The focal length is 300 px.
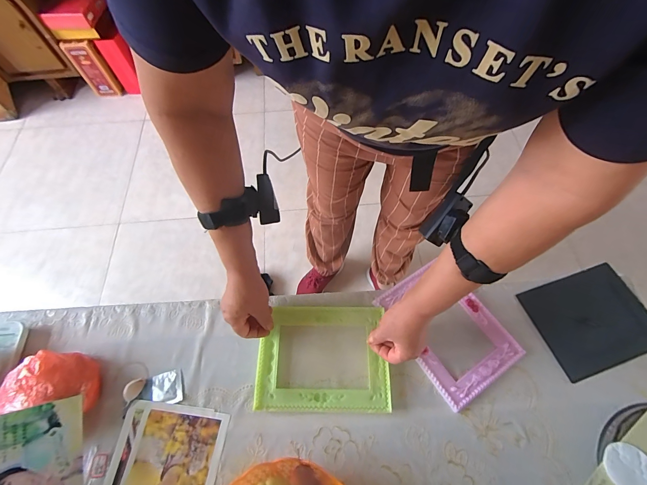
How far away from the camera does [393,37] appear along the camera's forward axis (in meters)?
0.185

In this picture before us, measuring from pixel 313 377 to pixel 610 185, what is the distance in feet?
1.420

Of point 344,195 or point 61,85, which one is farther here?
point 61,85

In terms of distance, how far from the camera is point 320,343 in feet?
1.641

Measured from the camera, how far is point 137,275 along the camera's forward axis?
1.128 meters

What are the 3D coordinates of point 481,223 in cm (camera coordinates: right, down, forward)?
(16.9, -2.0, 32.2)

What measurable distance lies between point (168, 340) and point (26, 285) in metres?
1.005

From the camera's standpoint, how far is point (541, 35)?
15.6 centimetres

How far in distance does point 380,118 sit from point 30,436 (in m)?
0.596

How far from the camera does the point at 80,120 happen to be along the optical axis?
1453 millimetres

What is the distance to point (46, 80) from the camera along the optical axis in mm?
1411

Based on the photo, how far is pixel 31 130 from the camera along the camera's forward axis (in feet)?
4.690

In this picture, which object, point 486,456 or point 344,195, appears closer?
point 486,456

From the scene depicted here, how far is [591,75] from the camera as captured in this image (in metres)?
0.170

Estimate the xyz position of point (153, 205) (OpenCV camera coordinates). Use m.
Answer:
(-0.707, -0.155, 1.250)

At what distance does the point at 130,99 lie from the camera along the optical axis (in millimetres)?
1491

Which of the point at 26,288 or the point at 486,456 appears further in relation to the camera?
the point at 26,288

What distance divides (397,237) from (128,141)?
1337mm

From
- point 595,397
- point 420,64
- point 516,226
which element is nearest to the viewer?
point 420,64

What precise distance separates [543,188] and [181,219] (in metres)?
1.236

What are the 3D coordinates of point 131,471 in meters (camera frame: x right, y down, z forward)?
(-0.278, 0.332, 0.435)

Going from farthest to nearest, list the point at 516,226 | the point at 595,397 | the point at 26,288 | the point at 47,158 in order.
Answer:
1. the point at 47,158
2. the point at 26,288
3. the point at 595,397
4. the point at 516,226

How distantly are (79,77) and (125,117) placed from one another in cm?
31.4
